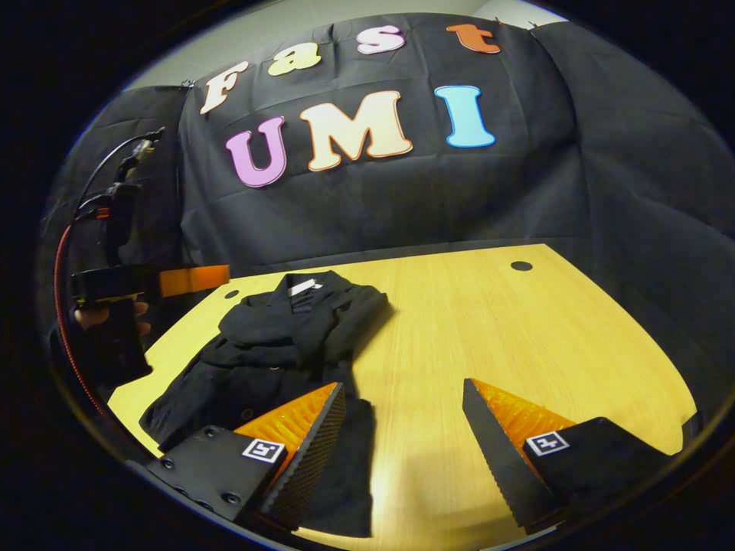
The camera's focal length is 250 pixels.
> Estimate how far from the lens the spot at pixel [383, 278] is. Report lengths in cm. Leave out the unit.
61.2
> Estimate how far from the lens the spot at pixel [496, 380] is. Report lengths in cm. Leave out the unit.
24.9
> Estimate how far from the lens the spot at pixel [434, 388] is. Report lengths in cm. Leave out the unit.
26.6
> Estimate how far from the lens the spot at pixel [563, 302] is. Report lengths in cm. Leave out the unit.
35.4
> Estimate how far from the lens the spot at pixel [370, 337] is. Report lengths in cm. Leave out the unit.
39.7
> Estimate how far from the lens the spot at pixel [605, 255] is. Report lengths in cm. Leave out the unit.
62.2
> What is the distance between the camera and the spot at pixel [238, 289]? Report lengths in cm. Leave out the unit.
75.7
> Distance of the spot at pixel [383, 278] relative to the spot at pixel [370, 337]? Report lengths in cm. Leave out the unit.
24.2
